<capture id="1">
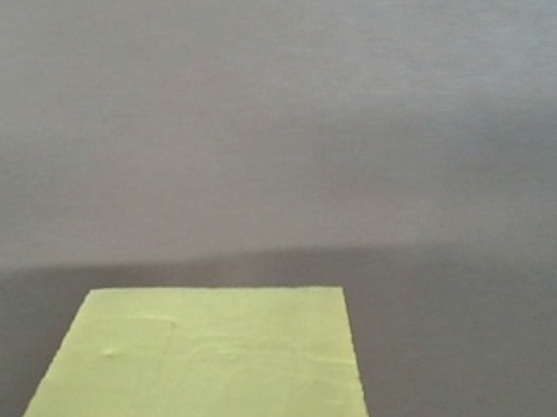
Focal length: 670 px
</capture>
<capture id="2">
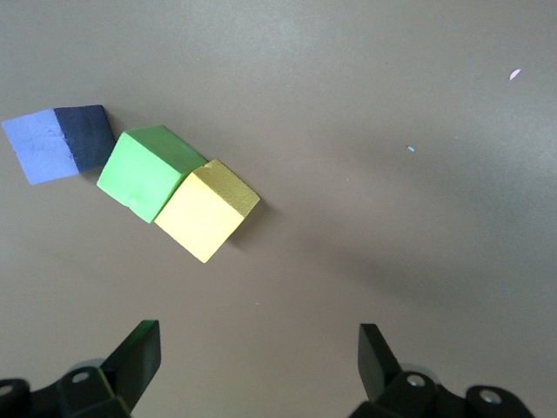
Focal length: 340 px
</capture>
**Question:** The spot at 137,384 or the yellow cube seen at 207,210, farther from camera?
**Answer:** The yellow cube seen at 207,210

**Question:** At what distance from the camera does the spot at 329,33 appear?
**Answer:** 27.5cm

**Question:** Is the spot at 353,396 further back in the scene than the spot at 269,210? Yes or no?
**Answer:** Yes

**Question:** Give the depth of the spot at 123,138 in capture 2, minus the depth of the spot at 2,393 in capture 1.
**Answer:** 4.2cm

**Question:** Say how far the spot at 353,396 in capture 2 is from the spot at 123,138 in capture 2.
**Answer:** 37.7cm

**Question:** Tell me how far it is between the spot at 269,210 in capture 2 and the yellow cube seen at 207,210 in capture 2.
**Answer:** 7.3cm

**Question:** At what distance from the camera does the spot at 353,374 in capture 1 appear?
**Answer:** 13.0cm

